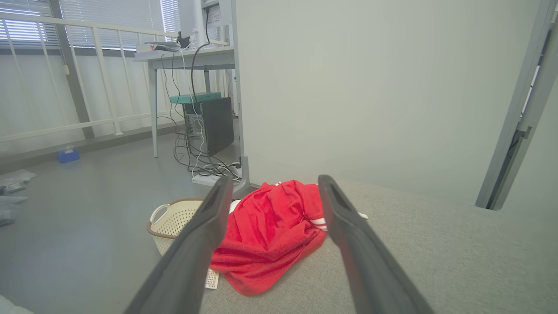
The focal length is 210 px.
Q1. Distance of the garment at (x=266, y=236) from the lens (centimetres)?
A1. 32.1 centimetres

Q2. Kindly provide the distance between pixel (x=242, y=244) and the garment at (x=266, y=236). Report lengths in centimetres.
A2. 4.8 centimetres

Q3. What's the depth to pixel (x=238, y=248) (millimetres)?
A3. 278 millimetres

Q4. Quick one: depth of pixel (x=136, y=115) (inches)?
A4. 81.1 inches

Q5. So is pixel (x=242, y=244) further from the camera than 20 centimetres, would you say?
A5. yes

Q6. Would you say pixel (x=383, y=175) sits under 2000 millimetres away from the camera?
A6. yes

